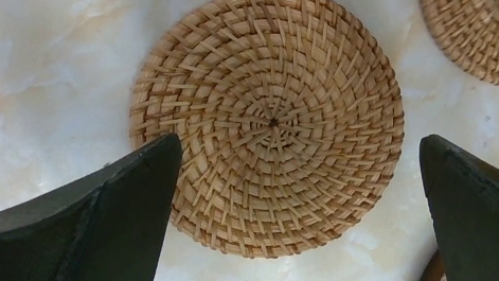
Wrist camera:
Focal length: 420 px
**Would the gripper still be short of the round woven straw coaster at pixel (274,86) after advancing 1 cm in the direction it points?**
yes

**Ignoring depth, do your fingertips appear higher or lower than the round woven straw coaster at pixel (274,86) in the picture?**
lower

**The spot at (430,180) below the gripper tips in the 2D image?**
yes

